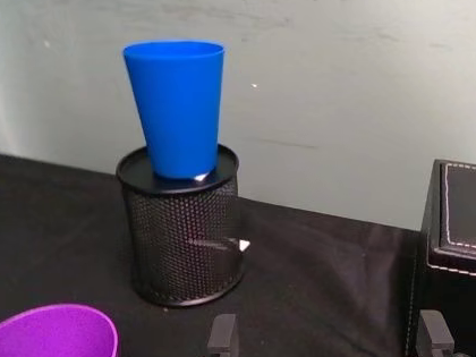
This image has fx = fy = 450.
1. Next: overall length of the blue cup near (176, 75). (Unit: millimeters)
Maybe 96mm.
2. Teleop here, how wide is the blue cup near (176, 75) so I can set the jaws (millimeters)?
It measures about 50mm.
